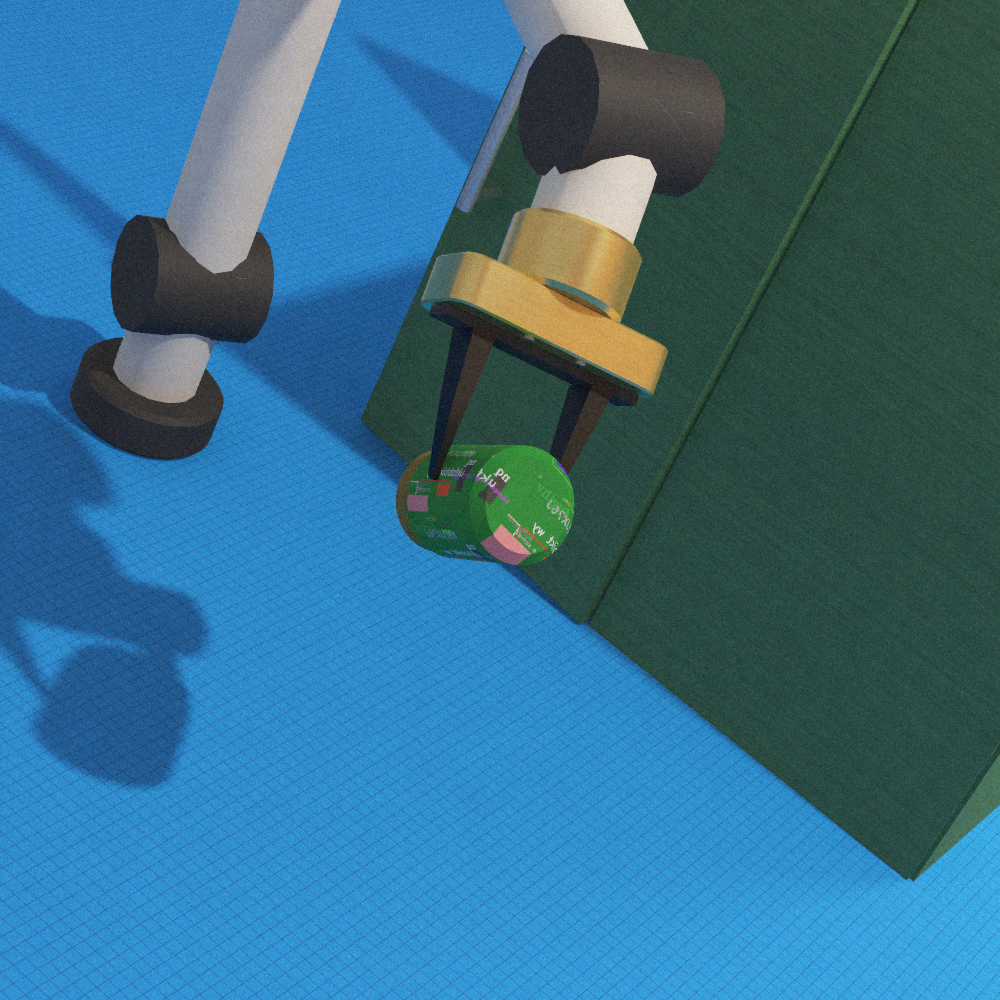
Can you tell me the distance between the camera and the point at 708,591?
1.560m

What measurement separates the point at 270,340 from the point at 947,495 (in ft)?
1.868

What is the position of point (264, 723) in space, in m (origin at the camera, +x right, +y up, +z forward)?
(-0.142, -0.134, 1.399)

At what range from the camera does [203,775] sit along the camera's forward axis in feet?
4.394

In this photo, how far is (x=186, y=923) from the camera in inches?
48.77

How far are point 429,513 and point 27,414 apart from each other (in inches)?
17.53

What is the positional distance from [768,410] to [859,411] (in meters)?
0.065

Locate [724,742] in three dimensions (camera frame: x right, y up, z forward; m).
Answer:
(0.152, -0.164, 1.574)

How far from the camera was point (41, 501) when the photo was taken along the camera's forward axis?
4.888ft

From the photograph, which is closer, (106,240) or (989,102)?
(989,102)

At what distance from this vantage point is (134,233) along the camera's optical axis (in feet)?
5.035

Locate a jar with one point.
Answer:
[488, 504]

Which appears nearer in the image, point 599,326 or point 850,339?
point 599,326

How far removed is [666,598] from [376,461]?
248mm

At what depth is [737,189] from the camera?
4.822 ft

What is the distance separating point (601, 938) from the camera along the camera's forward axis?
136.1cm

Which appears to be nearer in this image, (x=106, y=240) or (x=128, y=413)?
(x=128, y=413)

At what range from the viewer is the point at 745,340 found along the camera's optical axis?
1.498 meters
